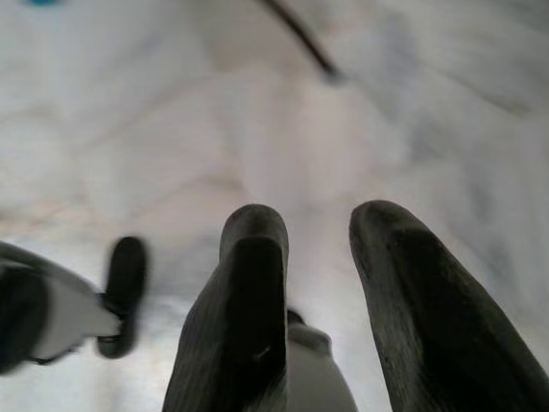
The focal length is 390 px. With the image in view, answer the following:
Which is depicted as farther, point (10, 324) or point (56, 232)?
point (56, 232)

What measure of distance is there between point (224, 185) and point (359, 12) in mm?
435

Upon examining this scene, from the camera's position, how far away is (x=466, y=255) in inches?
24.44

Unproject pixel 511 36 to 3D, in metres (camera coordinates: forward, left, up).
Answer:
(0.847, -0.514, 0.370)

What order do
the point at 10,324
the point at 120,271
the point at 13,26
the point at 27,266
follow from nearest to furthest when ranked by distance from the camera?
the point at 10,324 → the point at 27,266 → the point at 120,271 → the point at 13,26

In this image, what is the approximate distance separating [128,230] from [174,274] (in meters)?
0.106

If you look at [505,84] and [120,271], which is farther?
[505,84]

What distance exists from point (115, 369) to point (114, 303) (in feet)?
0.453

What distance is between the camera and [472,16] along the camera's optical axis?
0.838 m

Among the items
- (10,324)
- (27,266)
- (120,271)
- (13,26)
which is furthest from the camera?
(13,26)

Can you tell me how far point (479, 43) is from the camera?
0.831m

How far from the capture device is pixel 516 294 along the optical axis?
615 millimetres

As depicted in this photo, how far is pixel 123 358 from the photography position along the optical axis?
0.614 metres

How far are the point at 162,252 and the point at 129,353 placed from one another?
16.8 centimetres

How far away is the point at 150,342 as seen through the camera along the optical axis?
0.615 metres

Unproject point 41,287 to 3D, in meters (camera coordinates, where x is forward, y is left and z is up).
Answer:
(0.305, 0.187, -0.066)

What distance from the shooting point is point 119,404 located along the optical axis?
2.002ft

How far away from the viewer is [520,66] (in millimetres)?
837

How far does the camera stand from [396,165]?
637 mm

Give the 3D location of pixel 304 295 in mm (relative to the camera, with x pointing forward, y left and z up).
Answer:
(617, -48, -142)

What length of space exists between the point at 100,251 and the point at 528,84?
3.001 feet

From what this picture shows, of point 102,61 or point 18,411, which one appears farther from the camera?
point 102,61

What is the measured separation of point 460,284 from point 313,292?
568 mm
